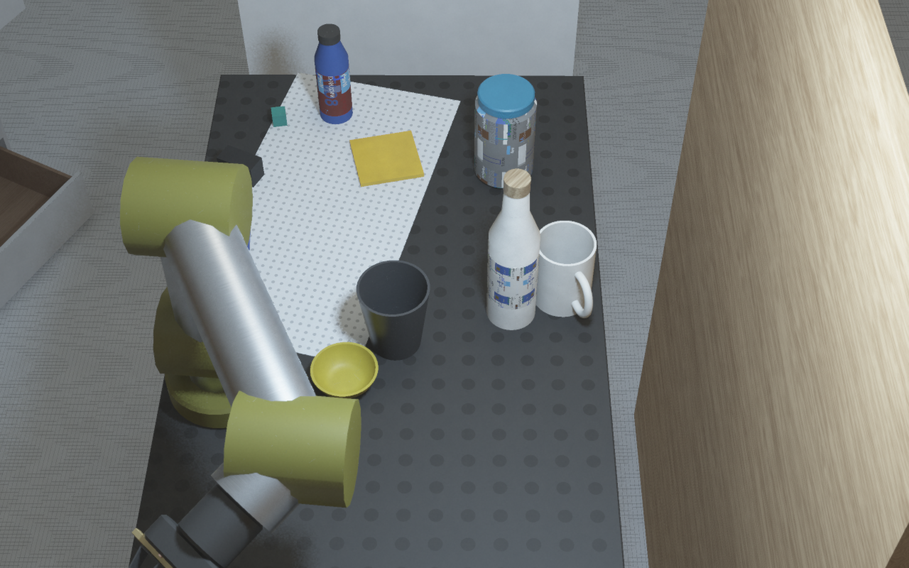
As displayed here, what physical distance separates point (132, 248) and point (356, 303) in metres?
0.378

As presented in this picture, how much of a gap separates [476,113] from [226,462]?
674 millimetres

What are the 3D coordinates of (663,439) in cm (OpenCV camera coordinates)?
(35.0, 25.9, 218.9)

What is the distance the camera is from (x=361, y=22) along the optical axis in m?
2.130

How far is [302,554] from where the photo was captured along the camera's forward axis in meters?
1.398

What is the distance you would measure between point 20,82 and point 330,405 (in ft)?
7.581

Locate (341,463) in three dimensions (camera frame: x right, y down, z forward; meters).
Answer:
(-0.100, 0.159, 1.163)

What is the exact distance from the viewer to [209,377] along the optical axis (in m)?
1.456

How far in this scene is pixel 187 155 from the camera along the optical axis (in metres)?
3.045

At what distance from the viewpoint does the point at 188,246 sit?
49.97 inches

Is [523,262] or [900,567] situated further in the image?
[523,262]

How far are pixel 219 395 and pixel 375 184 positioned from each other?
404 millimetres

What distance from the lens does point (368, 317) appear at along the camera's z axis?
1.503m

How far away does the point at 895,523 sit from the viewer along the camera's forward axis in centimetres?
101.6

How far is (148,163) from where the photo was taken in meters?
1.303

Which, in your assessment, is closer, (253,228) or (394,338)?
(394,338)

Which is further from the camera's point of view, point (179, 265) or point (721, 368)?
point (721, 368)

